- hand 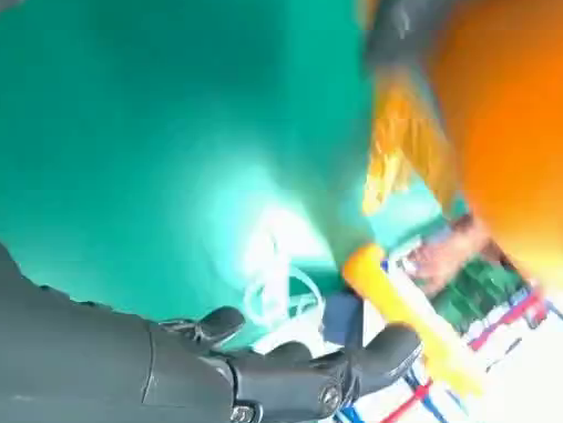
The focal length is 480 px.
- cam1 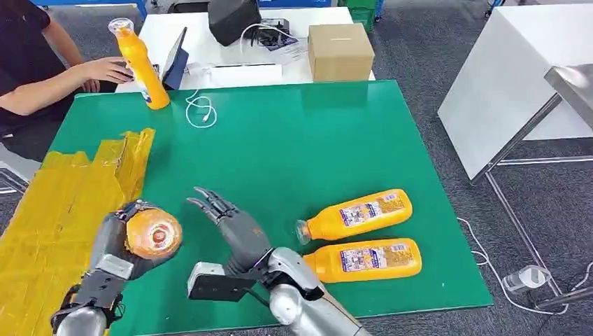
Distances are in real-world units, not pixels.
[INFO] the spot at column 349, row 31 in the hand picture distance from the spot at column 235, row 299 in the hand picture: 0.367 meters
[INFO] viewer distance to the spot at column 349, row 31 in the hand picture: 0.402 meters
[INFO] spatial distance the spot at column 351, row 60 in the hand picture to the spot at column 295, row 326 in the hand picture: 0.514 meters
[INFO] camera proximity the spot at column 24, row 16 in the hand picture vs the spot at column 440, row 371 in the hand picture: the spot at column 24, row 16 in the hand picture
